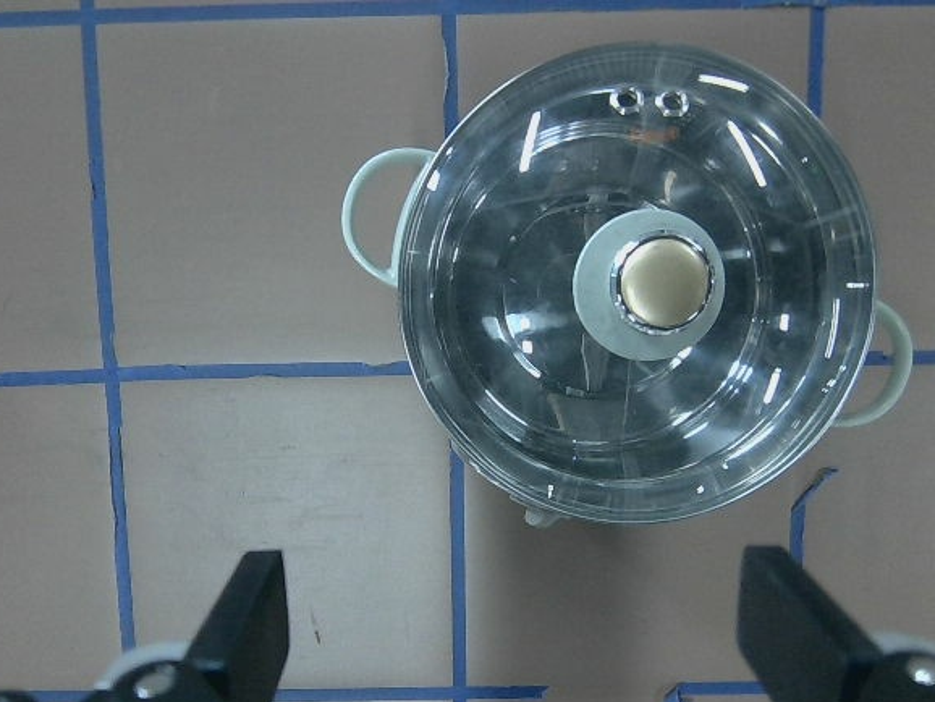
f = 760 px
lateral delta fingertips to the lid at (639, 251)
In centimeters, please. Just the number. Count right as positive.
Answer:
6.2
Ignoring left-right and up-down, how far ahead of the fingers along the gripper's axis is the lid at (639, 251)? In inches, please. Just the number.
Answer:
7.0
